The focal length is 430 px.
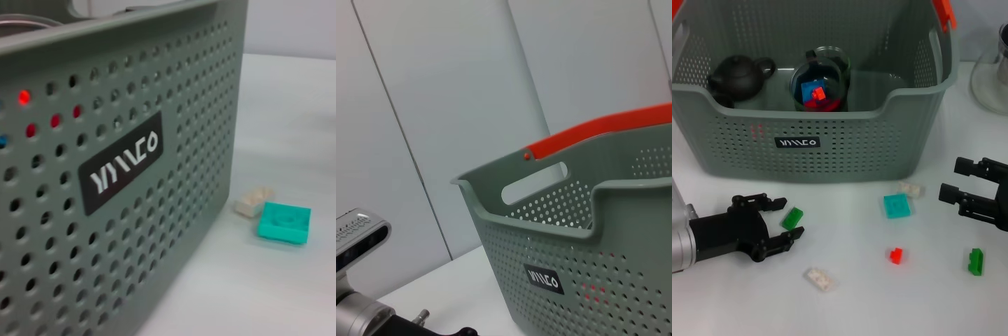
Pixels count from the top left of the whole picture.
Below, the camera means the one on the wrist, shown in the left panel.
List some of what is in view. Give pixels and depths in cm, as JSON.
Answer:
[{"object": "cream block", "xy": [254, 202], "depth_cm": 33.2}, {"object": "teal block", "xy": [284, 222], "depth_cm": 30.6}, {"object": "bin wall", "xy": [63, 211], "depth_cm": 14.9}]

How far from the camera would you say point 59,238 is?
150 millimetres

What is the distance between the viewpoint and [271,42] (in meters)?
0.855

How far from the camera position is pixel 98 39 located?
0.144m

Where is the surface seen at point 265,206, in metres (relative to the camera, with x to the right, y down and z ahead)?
(0.071, 0.028, 0.323)

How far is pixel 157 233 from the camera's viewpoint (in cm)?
21.5

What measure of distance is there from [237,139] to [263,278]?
0.742 ft

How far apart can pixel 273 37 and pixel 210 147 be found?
25.77 inches

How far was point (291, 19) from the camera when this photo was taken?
0.825 meters

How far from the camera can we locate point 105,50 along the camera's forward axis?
0.149 meters

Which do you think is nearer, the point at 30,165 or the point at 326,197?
the point at 30,165

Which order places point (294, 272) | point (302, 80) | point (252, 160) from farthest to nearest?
point (302, 80), point (252, 160), point (294, 272)

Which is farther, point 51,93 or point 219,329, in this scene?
point 219,329

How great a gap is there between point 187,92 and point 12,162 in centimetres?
11.0

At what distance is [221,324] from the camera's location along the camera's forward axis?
23.8 cm

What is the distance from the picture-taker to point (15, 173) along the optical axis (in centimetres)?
12.8

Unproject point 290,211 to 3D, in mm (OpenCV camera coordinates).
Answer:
(87, 31, 316)

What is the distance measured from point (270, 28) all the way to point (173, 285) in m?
0.697
